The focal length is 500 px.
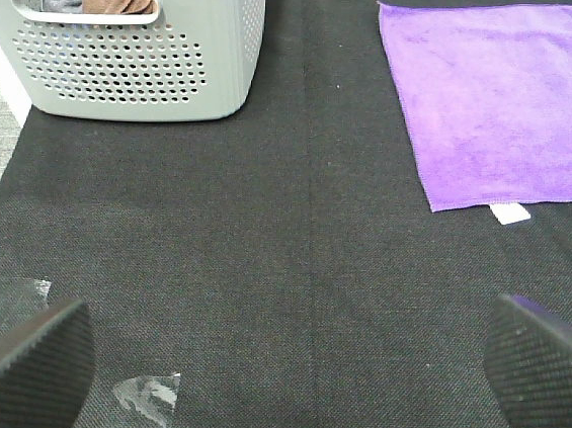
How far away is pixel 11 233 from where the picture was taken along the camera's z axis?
38.2 cm

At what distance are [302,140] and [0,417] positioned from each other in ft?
1.240

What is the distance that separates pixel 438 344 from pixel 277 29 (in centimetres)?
37.7

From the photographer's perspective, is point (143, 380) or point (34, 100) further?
point (34, 100)

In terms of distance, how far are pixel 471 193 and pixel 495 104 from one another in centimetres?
11.5

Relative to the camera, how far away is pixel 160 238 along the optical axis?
1.247 feet

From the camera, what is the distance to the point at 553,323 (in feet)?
0.334

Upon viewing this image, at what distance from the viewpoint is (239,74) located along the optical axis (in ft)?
1.419

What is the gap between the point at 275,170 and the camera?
0.422m

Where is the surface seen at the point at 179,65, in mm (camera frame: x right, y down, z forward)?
(-86, -120, 402)

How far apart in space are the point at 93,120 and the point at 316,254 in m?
0.243

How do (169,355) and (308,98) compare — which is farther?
(308,98)

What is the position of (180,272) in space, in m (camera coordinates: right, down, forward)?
(-0.076, 0.042, 0.363)

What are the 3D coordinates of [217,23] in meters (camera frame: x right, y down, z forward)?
(-0.052, -0.144, 0.376)

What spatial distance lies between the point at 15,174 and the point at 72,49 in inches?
4.51

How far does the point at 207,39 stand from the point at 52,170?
169 mm

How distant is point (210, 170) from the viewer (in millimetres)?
422

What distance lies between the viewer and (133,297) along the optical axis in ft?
1.149

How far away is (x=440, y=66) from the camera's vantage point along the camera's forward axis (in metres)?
0.505

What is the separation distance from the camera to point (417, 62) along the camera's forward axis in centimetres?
50.9
